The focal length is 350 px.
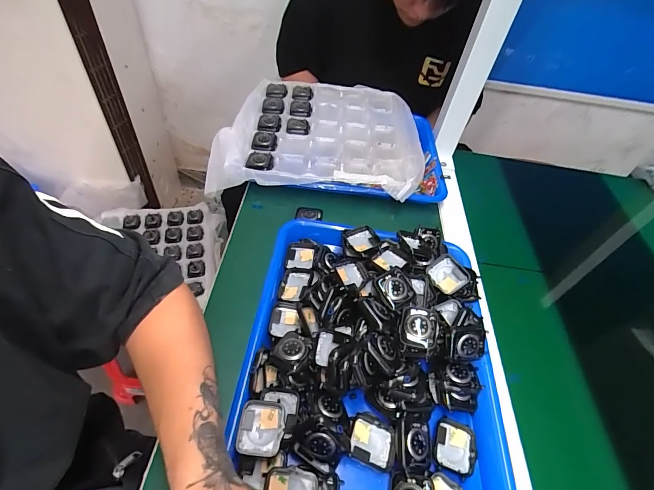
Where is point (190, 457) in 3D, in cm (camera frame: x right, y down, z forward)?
(-8.9, 13.8, 23.0)

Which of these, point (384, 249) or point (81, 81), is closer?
point (384, 249)

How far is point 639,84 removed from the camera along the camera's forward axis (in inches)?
45.10

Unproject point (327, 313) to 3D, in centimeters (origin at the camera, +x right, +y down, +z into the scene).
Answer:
(0.1, 7.1, 37.1)

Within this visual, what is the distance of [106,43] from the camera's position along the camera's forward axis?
3.188 ft

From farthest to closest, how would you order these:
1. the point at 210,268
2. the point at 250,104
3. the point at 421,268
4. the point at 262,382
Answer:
the point at 210,268 > the point at 250,104 > the point at 421,268 > the point at 262,382

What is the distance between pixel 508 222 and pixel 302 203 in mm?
528

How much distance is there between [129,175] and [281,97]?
0.74 metres

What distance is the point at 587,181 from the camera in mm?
691

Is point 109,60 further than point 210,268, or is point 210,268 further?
point 109,60

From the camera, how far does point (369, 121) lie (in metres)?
0.62

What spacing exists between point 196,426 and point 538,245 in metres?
0.83

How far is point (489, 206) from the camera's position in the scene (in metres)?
0.79

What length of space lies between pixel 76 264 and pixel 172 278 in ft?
0.31

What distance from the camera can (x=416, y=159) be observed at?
1.794 feet

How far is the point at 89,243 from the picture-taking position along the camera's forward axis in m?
0.30

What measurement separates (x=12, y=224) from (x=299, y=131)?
42.4 centimetres

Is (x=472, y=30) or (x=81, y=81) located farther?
(x=81, y=81)

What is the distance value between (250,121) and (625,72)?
1.25m

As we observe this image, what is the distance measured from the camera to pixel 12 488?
266 mm

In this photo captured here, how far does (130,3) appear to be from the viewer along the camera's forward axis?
111.4cm

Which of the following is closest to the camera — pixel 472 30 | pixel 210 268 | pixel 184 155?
pixel 472 30

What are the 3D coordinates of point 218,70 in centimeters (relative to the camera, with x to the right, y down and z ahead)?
(-39.2, -62.9, 127.8)
